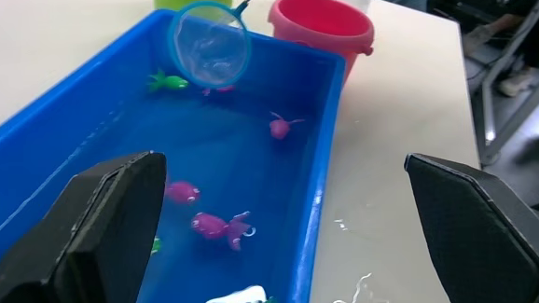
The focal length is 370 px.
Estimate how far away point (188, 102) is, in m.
0.359
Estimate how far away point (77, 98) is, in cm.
26.8
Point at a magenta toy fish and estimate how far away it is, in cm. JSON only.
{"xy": [207, 224], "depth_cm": 24.8}
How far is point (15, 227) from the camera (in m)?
0.227
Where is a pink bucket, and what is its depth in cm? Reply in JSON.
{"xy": [325, 23], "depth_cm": 46.0}
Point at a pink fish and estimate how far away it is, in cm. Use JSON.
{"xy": [180, 191], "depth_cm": 26.9}
